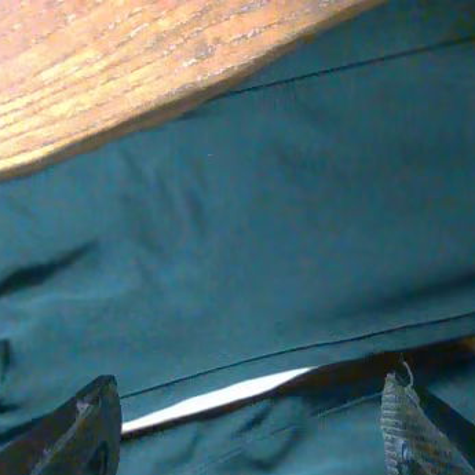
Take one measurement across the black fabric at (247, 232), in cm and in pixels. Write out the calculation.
Physical size ≈ 13.1 cm
Endpoints: (212, 102), (285, 368)
Size in pixels = √((285 - 212)² + (368 - 102)²) = 276 px
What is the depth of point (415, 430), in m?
0.08
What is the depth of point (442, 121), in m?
0.17
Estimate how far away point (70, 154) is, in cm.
21.7
